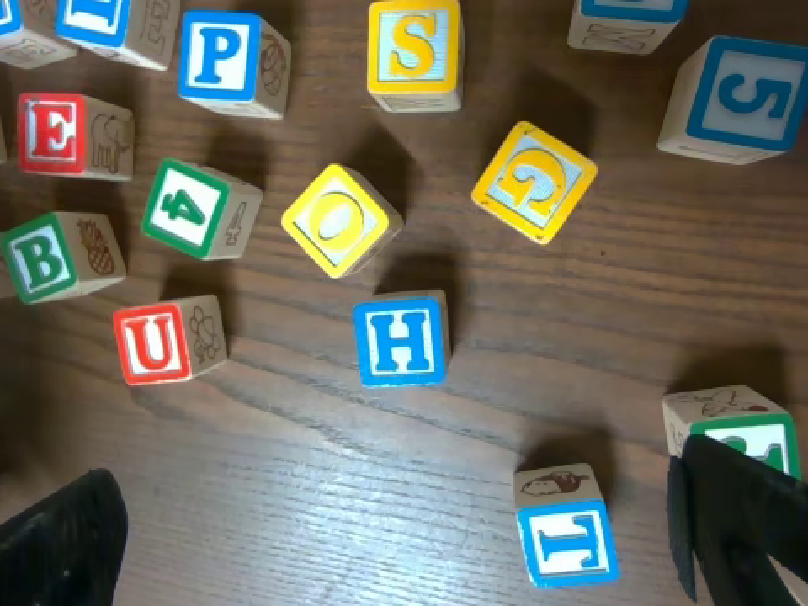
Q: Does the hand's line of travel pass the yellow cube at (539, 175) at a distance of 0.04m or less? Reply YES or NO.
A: NO.
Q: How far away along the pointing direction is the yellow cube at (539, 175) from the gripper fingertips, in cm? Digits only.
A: 10.5
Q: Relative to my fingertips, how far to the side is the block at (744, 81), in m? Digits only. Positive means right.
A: 0.107
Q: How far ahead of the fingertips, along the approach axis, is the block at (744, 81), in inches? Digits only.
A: 4.0
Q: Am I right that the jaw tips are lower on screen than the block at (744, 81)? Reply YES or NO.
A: YES.
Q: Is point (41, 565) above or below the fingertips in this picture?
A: Below.
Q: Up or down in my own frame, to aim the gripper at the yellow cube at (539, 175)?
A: up
